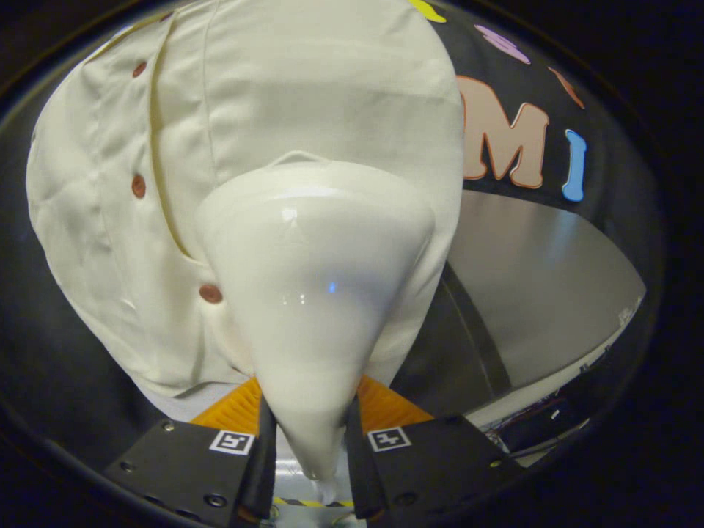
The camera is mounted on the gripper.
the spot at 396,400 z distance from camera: 9.6cm.
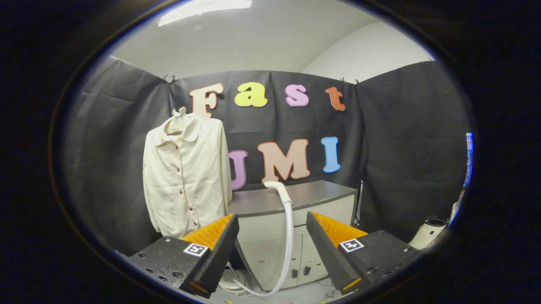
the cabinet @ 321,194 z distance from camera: 56.3cm.
